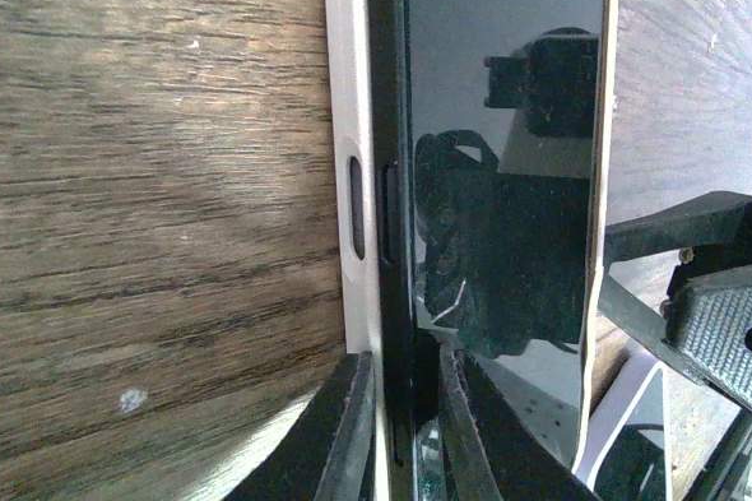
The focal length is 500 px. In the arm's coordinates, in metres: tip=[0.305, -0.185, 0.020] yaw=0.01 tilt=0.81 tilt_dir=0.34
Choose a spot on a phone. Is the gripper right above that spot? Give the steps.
Phone: at (472, 9)
Where the gripper would land: (406, 381)
Gap right in the image ≈ 0.014 m
Gap up in the image ≈ 0.068 m
Image right, in the arm's axes = (cos(yaw), sin(yaw)) = (cos(0.01), sin(0.01)) = (1.000, 0.010)
Image up, in the arm's axes = (-sin(yaw), cos(yaw)) = (-0.010, 1.000)
Move = gap right * image right + gap up * image up = 0.014 * (1.000, 0.010) + 0.068 * (-0.010, 1.000) = (0.013, 0.068) m
New position = tip + move = (0.305, -0.185) + (0.013, 0.068) = (0.318, -0.117) m
Length of the move = sqrt(0.013^2 + 0.068^2) = 0.069 m
Lined up (within 0.02 m)? 0.069 >= 0.02, so no
